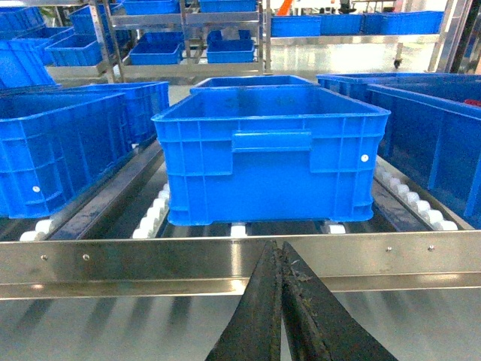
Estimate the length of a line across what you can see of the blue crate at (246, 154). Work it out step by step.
Real size ≈ 28.9 cm
Endpoints: (165, 157), (376, 151)
Apparent size = √((376 − 165)² + (157 − 151)²) = 211 px
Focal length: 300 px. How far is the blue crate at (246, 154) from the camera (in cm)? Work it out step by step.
Distance = focal length × real size ÷ apparent size = 300 × 28.9 ÷ 211 = 41.1 cm
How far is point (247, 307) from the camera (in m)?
0.070
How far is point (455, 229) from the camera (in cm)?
43.6
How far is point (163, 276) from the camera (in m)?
0.415
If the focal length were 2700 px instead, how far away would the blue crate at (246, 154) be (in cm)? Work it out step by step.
Distance = focal length × real size ÷ apparent size = 2700 × 28.9 ÷ 211 = 369.8 cm
